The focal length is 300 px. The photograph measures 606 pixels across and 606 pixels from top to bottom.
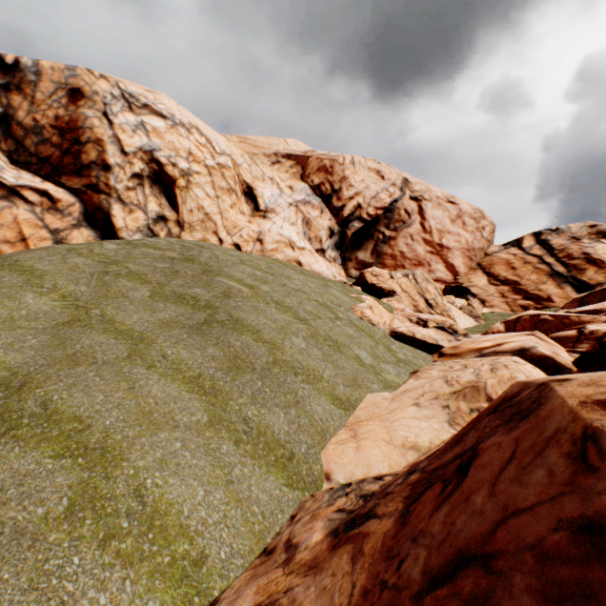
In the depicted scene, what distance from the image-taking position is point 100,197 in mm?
17954

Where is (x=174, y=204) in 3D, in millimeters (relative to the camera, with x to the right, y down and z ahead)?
(-9077, -6996, 21610)

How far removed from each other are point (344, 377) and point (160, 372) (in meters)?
5.99

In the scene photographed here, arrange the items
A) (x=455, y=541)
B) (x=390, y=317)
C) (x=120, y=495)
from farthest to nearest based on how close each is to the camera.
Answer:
(x=390, y=317), (x=120, y=495), (x=455, y=541)

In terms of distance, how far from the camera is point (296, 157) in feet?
122

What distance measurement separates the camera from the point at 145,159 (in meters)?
20.1

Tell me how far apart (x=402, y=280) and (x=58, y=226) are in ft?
79.7

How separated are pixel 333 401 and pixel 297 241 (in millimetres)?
22410

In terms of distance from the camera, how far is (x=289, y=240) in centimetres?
2923

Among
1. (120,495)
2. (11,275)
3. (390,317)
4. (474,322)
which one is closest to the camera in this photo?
(120,495)

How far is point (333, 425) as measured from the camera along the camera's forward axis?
8.70 metres

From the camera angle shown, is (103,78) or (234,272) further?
(103,78)

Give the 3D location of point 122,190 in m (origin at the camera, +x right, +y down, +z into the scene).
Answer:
(-11.14, -6.97, 18.81)

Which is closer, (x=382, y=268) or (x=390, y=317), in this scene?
(x=390, y=317)

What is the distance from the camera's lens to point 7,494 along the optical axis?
4.61 meters

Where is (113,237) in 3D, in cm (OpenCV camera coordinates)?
(-1152, -398, 1858)

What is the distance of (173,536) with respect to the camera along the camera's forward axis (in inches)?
188

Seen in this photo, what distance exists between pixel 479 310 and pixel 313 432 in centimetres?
3124

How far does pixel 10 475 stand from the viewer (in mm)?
4885

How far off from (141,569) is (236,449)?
110 inches

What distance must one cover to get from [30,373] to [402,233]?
124 ft

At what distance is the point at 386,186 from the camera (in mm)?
36805

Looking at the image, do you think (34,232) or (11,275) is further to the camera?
(34,232)
